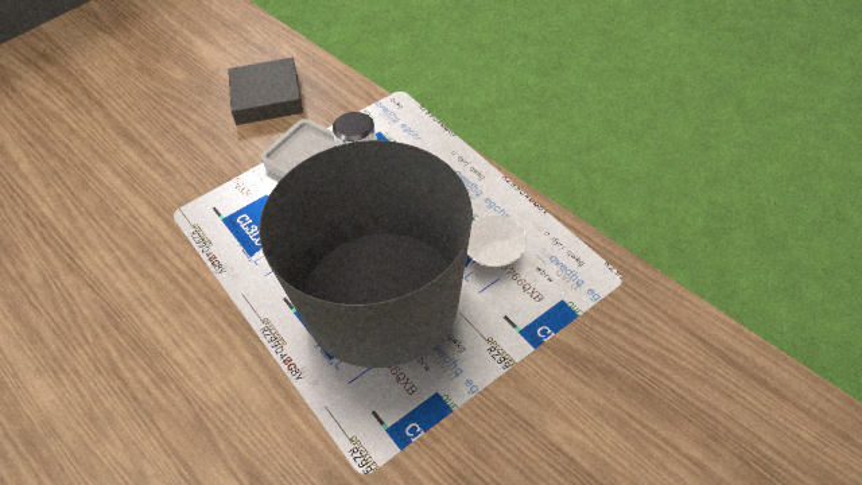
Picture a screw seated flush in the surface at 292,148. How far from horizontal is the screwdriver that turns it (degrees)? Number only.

90

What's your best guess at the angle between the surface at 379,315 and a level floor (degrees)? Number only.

84

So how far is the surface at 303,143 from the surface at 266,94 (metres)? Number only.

0.110

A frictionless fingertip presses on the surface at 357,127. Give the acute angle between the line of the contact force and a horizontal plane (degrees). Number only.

89

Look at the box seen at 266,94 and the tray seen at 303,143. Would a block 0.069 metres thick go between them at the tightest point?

no

